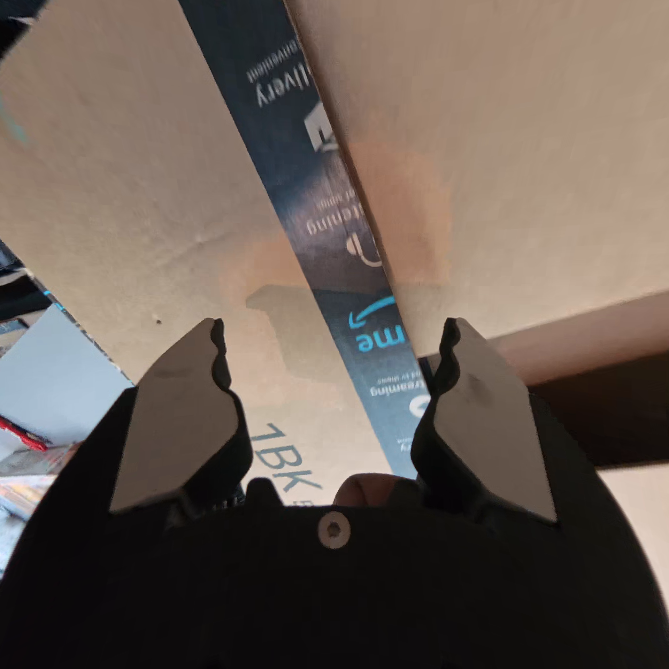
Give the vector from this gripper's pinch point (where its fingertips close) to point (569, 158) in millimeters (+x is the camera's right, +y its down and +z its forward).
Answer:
(84, -54, -44)

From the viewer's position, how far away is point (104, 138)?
0.416 ft

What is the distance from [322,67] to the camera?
0.101 metres

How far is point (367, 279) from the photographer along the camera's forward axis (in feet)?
0.453

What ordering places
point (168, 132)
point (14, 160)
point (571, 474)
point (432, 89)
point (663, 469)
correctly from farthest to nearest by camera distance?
point (663, 469) → point (14, 160) → point (168, 132) → point (432, 89) → point (571, 474)

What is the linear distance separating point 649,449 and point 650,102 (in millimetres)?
203

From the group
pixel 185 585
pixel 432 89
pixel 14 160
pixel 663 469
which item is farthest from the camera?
pixel 663 469

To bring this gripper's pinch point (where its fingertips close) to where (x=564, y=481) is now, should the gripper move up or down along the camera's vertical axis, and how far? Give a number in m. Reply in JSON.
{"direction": "down", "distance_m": 0.042}

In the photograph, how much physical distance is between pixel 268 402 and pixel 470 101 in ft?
0.621

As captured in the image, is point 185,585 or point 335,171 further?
point 335,171

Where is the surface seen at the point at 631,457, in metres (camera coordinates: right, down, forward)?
(0.193, 0.080, 0.182)

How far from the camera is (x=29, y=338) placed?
1.363 feet

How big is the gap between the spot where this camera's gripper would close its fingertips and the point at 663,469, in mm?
225

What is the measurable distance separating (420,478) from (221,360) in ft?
0.247

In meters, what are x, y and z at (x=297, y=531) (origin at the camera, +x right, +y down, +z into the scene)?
(-0.007, 0.035, 0.049)

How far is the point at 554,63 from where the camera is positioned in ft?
0.291

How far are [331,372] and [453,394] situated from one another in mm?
97

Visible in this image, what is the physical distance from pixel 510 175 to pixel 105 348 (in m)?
0.262

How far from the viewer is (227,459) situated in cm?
6.8

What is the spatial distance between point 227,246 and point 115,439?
0.103 m

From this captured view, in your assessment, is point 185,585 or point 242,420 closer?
point 185,585

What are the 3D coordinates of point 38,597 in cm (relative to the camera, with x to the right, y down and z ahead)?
(-4.7, 4.2, 4.5)

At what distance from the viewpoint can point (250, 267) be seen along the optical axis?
0.146 m

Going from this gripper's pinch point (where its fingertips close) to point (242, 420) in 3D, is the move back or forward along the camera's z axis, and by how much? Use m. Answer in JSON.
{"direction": "back", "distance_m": 0.070}

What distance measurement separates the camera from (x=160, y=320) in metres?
0.178

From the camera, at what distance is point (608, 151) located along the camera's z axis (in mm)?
97

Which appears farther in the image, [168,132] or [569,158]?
[168,132]
